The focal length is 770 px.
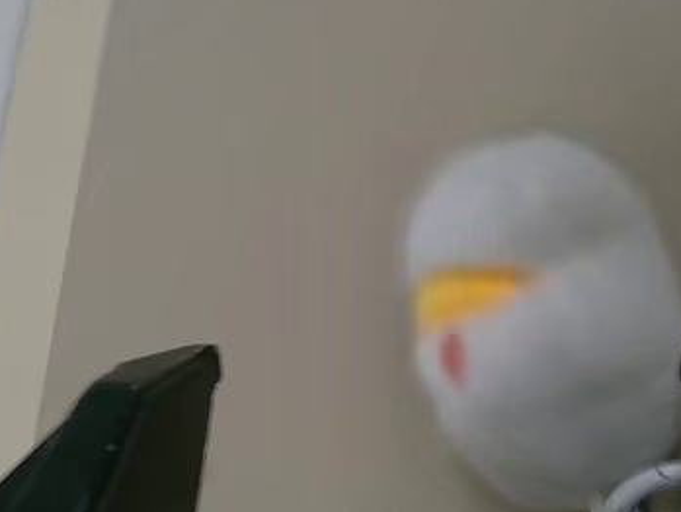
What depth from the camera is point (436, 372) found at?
17.9 centimetres

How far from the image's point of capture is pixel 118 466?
0.221 ft

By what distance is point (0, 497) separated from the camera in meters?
0.065

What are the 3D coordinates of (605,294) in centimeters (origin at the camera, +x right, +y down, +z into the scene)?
(5.2, 0.8, 14.9)

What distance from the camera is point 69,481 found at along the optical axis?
6.5 centimetres

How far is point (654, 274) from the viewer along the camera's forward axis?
14.2cm

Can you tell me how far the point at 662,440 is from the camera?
5.39 inches

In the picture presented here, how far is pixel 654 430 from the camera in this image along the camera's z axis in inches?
5.41

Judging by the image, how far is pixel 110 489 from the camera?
65 mm

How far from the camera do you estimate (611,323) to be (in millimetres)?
147

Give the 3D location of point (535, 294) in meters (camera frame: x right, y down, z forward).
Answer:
(0.041, 0.008, 0.161)
